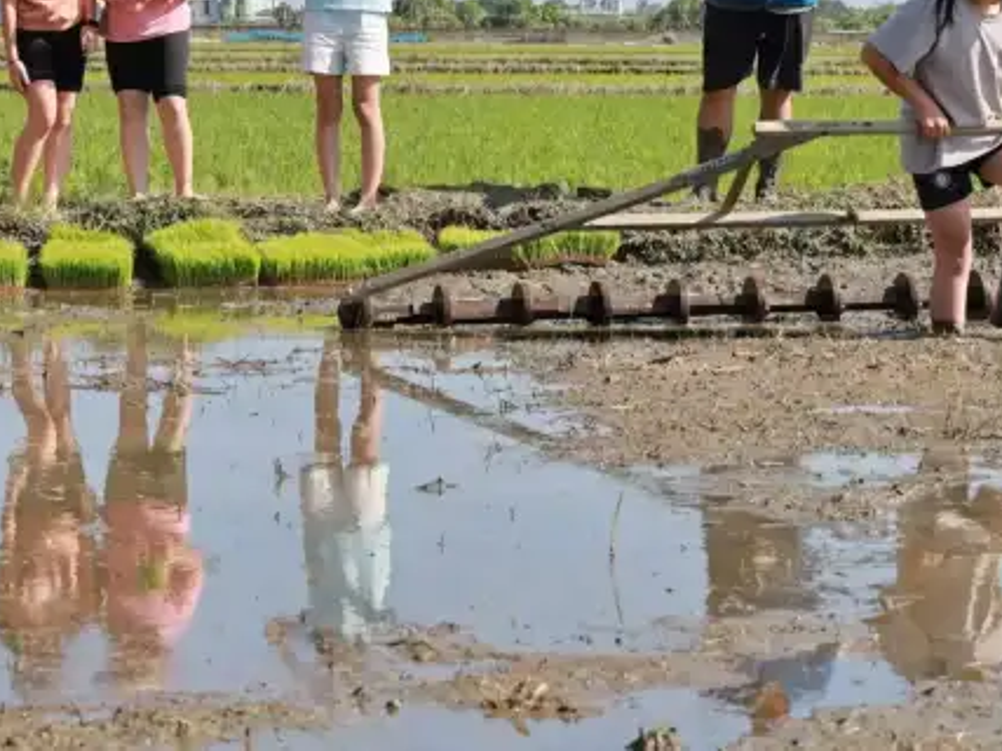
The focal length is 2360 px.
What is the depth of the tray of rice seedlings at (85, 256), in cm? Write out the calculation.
Endpoints: (37, 255), (134, 262)
True size ≈ 36.8 cm
Size in pixels = √((134 - 37)² + (262 - 255)²) = 97 px
Distance = focal length · true size / size in pixels = 2360 · 36.8 / 97 = 895.3 cm
